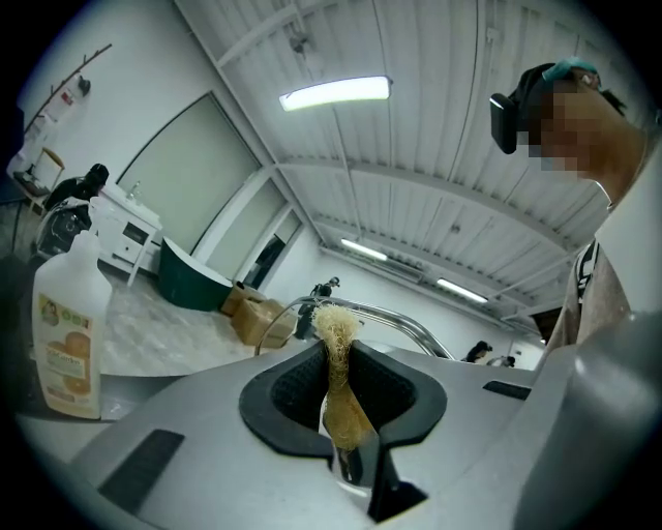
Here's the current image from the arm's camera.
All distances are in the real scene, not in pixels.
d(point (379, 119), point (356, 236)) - 2.5 m
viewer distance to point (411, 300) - 4.1 m
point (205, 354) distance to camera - 1.2 m
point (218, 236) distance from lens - 2.3 m
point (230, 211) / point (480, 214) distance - 3.8 m
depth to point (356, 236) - 3.7 m
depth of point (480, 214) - 1.6 m
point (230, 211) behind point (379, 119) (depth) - 1.0 m
